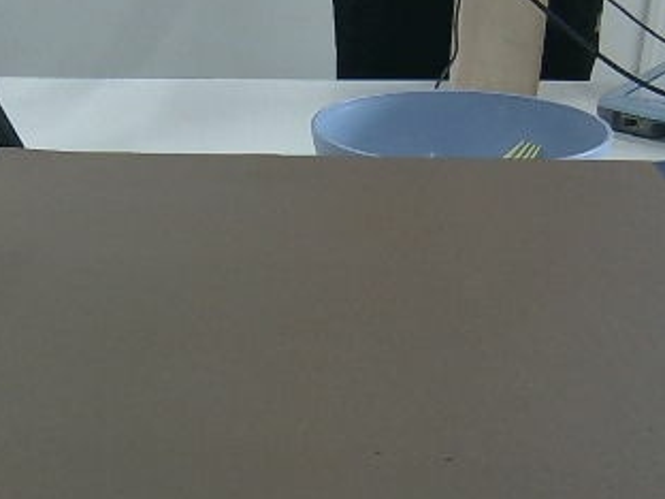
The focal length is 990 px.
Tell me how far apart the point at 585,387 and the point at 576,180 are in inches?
9.14

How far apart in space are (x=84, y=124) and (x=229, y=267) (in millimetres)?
677

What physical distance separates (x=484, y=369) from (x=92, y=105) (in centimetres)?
87.6

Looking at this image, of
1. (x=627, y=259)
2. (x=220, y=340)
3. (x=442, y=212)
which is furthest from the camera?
(x=442, y=212)

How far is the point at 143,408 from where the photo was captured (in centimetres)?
32.6

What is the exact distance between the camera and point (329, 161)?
0.591 m

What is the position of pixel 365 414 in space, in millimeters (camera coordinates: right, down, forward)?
(11, 54, 326)

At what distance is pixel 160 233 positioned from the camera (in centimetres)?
47.6

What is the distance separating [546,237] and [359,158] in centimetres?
14.9

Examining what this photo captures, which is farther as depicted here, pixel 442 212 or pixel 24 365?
pixel 442 212

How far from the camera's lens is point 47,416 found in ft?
1.042

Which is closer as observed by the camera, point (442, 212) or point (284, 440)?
point (284, 440)

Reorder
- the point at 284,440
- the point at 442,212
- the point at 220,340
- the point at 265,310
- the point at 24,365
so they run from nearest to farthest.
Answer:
1. the point at 284,440
2. the point at 24,365
3. the point at 220,340
4. the point at 265,310
5. the point at 442,212

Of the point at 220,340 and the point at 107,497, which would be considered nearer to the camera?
the point at 107,497

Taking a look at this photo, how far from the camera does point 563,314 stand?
40.2 centimetres

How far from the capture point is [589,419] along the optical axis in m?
0.328

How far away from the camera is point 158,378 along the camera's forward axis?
1.131 feet

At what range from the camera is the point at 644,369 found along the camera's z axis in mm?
363

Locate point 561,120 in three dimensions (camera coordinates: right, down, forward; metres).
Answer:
(0.161, -0.090, 0.740)

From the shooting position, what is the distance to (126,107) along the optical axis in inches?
44.52

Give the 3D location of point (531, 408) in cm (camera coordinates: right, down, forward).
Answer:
(6.6, 5.3, 33.4)

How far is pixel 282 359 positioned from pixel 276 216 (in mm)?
151

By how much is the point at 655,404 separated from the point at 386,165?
274 mm
